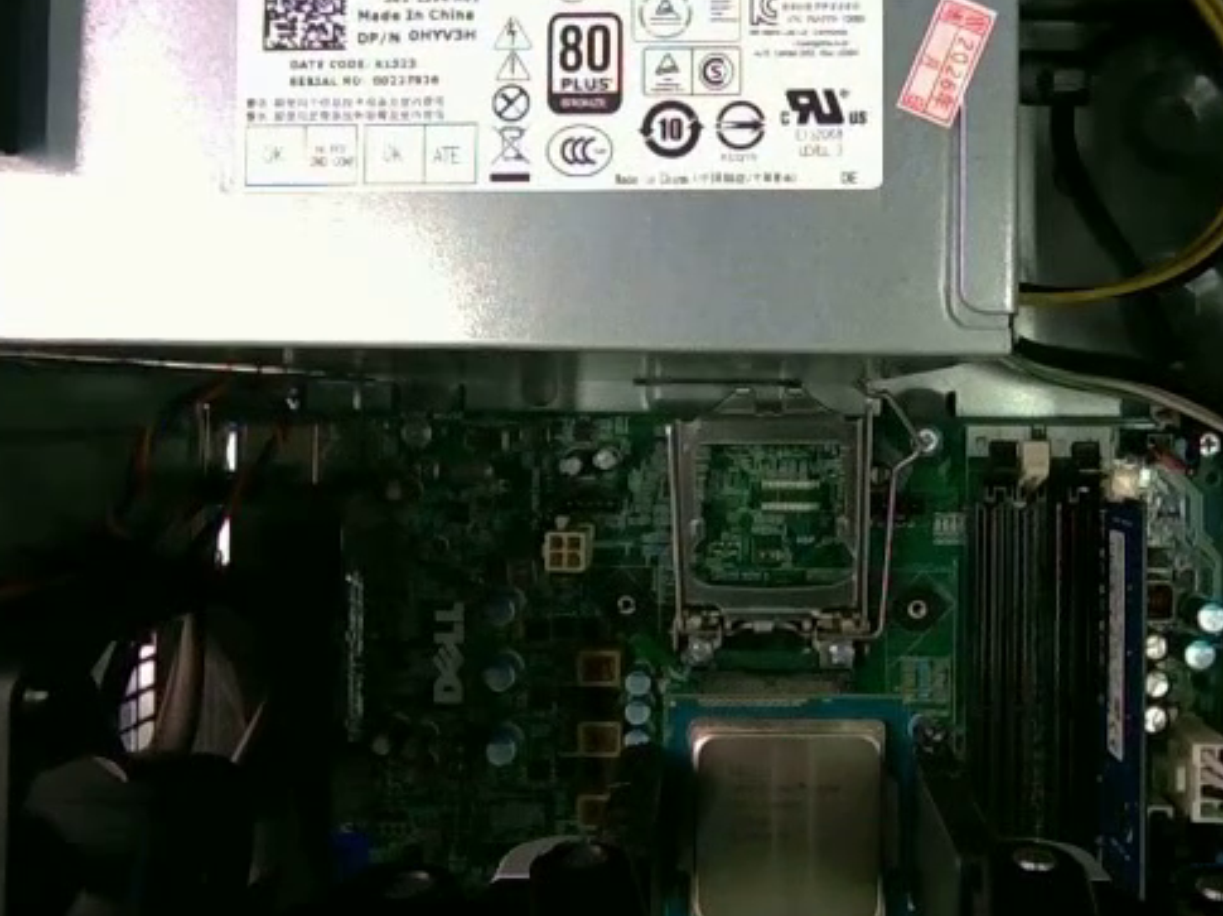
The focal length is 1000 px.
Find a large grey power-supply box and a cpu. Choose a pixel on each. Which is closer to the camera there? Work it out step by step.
Large grey power-supply box: at (556, 51), depth: about 11.9 cm
Cpu: at (788, 821), depth: about 14.9 cm
Compare the depths: 11.9 < 14.9
Closer to the camera: large grey power-supply box
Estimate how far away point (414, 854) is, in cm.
25.9
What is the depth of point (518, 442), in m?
0.261
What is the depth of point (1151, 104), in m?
0.268
